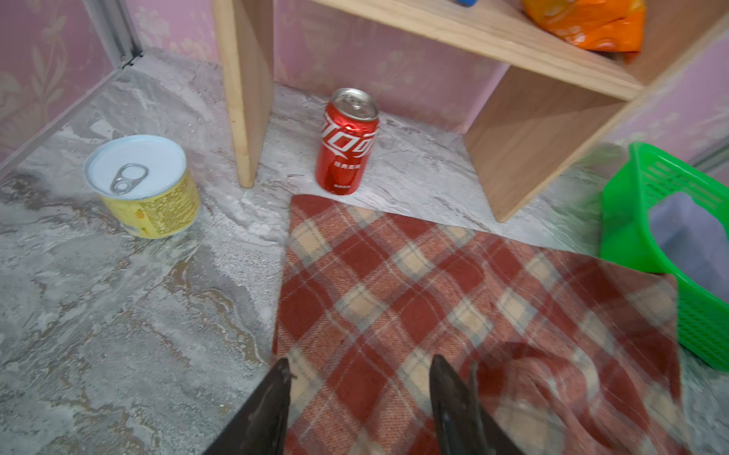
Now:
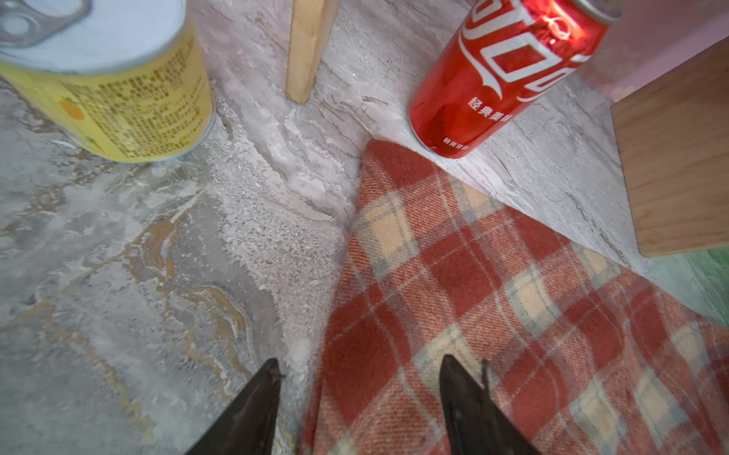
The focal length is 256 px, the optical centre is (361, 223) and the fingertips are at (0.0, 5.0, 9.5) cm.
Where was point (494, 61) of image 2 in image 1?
[334, 144]
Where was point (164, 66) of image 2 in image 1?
[179, 186]
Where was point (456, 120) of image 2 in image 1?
[338, 174]
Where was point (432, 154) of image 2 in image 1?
[333, 195]
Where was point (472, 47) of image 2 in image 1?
[325, 140]
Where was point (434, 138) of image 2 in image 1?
[331, 186]
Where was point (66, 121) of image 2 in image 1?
[134, 221]
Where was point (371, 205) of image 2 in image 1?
[296, 229]
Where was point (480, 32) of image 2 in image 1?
[325, 134]
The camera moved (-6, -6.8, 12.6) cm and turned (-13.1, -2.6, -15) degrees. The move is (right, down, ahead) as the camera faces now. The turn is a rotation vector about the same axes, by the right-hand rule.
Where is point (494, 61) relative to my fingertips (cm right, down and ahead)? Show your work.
Same point in image 1: (334, 144)
Lens distortion: small
Without the rotation = (334, 144) rotated by (13.1, 2.6, 15) degrees = (375, 71)
Parallax in x = 375 − 494 = -119 px
Pixels from centre = 375 − 361 = 14 px
Depth = (focal length × move right − pixels from centre × move ahead) / parallax = (256 × (-6) − 14 × 12.6) / (-119) = (-1536 − 176.4) / (-119) = -1712.4 / (-119) = 14.4 cm
Right of the camera ≈ 7.4 cm
Down from the camera ≈ -8.5 cm
Offset = (right, down, depth) − fingertips = (7.4, -8.5, 14.4) − (0.0, 5.0, 9.5) = (7.4, -13.5, 4.9) cm
Between the fingers? no
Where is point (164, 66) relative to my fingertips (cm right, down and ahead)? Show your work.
Same point in image 1: (179, 186)
Lens distortion: small
Without the rotation = (179, 186) rotated by (13.1, 2.6, 15) degrees = (206, 78)
Parallax in x = 206 − 164 = 42 px
Pixels from centre = 206 − 361 = -155 px
Depth = (focal length × move right − pixels from centre × move ahead) / parallax = (256 × (-6) − (-155) × 12.6) / 42 = (-1536 − (-1953)) / 42 = 417 / 42 = 9.9 cm
Right of the camera ≈ -7.6 cm
Down from the camera ≈ -5.7 cm
Offset = (right, down, depth) − fingertips = (-7.6, -5.7, 9.9) − (0.0, 5.0, 9.5) = (-7.6, -10.7, 0.4) cm
Between the fingers? no
